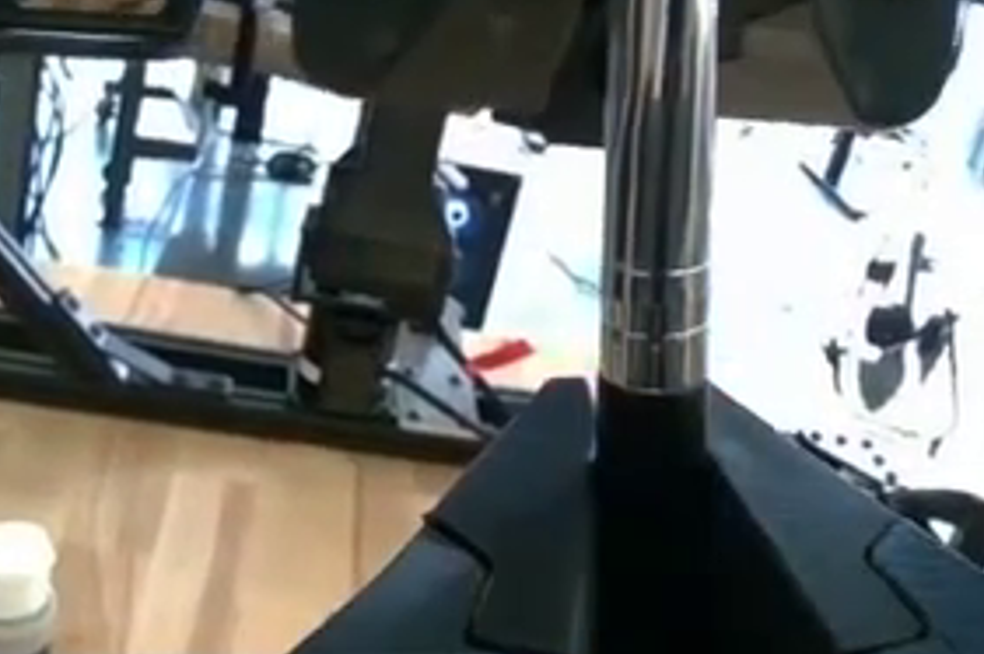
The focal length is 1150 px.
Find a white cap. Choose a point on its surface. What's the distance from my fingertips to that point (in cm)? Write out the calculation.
Where the fingertips would meet: at (654, 434), depth ~ 10.9 cm
White cap: at (8, 554), depth ~ 38.6 cm
Ahead = object depth - fingertip depth = 38.6 - 10.9 = 27.7 cm
Right of the fingertips ~ -19.3 cm
Down from the fingertips ~ 8.9 cm
Distance = sqrt(ahead**2 + right**2 + down**2) = sqrt(27.7**2 + (-19.3)**2 + 8.9**2) = 34.9 cm
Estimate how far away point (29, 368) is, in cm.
64.0
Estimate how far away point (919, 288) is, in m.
2.831
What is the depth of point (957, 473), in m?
2.785
